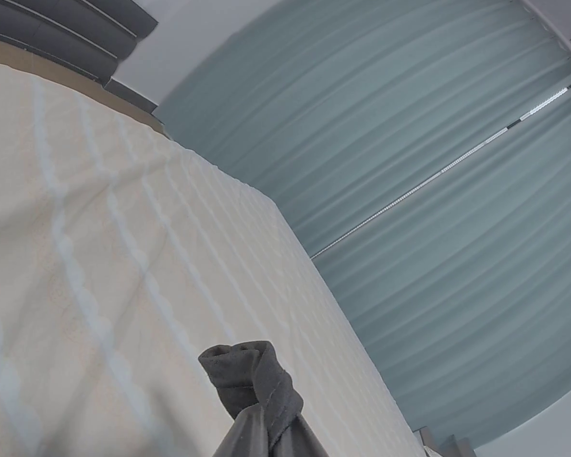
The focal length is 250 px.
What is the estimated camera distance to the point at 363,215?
1339mm

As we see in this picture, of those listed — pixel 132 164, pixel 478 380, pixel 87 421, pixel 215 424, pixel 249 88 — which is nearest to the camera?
pixel 87 421

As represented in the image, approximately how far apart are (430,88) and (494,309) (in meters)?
1.287

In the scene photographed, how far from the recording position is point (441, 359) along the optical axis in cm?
114.7

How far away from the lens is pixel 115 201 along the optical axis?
244 mm

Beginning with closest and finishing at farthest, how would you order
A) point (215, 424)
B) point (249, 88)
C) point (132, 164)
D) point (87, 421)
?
1. point (87, 421)
2. point (215, 424)
3. point (132, 164)
4. point (249, 88)

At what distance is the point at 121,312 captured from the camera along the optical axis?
0.168 metres

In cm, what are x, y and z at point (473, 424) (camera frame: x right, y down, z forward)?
(128.1, 119.1, 107.6)

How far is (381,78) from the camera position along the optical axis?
4.489 ft

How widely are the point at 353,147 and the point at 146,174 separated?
1249 mm

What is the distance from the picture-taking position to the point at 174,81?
174.4 centimetres

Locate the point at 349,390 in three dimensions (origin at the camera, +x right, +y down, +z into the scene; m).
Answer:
(0.161, 0.377, 0.503)

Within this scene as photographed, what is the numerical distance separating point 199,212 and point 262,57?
1.639m

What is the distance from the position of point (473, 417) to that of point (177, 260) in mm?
1940

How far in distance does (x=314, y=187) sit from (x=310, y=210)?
0.435ft

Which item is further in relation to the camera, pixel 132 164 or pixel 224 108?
pixel 224 108

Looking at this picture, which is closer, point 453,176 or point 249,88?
point 453,176

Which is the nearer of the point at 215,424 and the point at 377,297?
the point at 215,424

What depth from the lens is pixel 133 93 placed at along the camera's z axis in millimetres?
1633

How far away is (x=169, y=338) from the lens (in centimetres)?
19.3

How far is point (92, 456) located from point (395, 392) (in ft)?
5.170

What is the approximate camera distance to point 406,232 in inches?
50.16

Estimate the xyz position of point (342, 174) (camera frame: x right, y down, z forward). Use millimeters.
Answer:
(314, -302, 1386)
